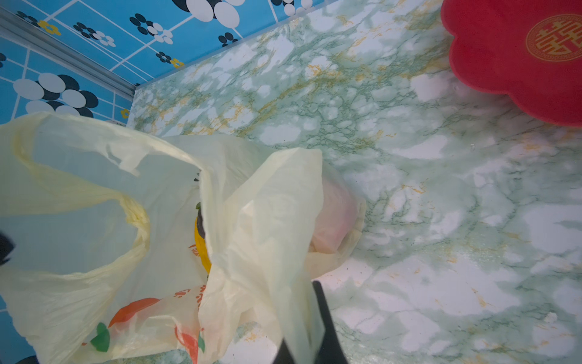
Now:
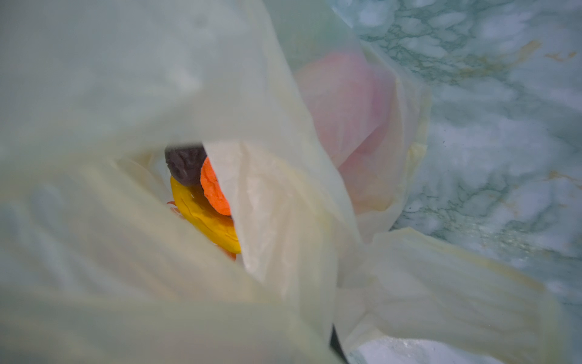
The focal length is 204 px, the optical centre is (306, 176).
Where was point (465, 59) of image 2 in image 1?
[355, 140]
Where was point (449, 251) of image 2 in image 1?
[371, 237]
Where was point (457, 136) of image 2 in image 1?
[361, 177]
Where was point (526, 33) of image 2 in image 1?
[377, 126]
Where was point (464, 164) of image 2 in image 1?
[367, 190]
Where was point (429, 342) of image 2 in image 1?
[376, 295]
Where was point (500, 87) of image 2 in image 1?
[373, 151]
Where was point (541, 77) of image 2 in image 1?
[387, 144]
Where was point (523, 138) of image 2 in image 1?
[388, 172]
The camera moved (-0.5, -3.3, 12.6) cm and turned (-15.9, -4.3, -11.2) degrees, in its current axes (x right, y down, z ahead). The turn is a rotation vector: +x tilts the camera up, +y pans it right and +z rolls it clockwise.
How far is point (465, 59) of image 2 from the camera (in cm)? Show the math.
Match in image 1: (355, 140)
Lens distortion: small, but non-square pixels can throw off triangulation
Estimated depth ~ 15.1 cm
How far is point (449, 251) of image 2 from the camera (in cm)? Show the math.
Match in image 1: (371, 237)
Lens distortion: small
With the camera's turn undone = (371, 237) rotated by (15.9, 4.3, 11.2) degrees = (377, 192)
Shift in x = 377 - 449 = -72 px
Pixels from centre = 377 - 306 = 71 px
Depth = (focal length * move right - pixels from centre * move ahead) / shift = (204 * (-0.5) - 71 * 12.6) / (-72) = (-102 - 894.6) / (-72) = -996.6 / (-72) = 13.8 cm
